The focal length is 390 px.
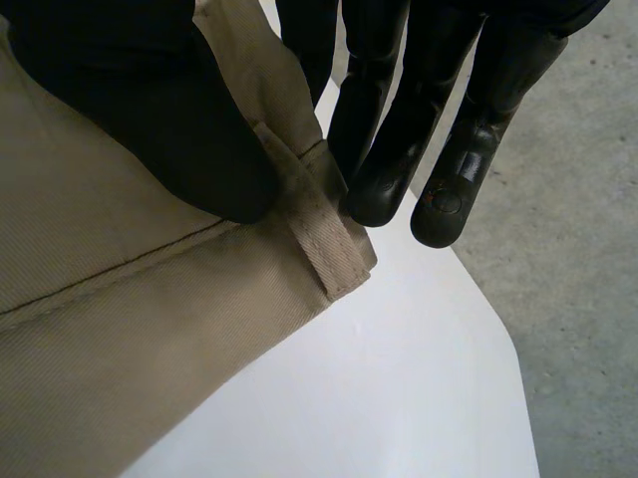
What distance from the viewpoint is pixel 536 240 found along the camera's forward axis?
1.797 ft

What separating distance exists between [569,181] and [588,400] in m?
0.352

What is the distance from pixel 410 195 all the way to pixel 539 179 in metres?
0.170

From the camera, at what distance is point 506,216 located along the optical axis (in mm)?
550

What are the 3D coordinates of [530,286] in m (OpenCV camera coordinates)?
(0.315, 0.074, 0.572)

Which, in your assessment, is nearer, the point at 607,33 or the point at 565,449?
the point at 607,33

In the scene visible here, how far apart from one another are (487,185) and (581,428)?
43.0 cm

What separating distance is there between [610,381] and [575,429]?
0.107m

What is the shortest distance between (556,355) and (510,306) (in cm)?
10.4

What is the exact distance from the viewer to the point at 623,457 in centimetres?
61.4

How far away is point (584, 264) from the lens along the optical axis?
0.537m

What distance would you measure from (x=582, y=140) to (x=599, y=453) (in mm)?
505

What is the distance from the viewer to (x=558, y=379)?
607 millimetres

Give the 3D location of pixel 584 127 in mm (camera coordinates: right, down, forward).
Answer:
(334, -134, 483)

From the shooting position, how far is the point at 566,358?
0.591 metres

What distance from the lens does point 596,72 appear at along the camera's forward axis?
0.460 metres

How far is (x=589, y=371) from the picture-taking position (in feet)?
1.923

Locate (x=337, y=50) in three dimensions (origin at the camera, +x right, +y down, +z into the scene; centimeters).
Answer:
(3.1, -26.1, 54.9)

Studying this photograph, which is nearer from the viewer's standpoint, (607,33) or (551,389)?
(607,33)

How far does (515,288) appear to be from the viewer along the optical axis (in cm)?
58.0
